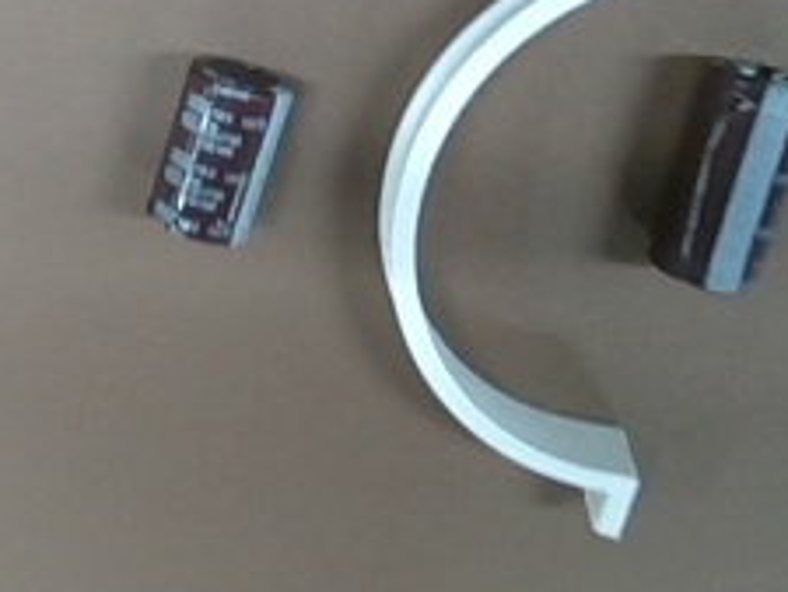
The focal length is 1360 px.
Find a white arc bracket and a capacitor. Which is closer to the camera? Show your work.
White arc bracket: at (569, 450), depth ≈ 40.9 cm
Capacitor: at (236, 106), depth ≈ 36.4 cm
Compare the depths: 36.4 < 40.9
Closer to the camera: capacitor
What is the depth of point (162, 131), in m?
0.396
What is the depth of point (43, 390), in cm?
42.5
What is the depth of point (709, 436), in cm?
43.1
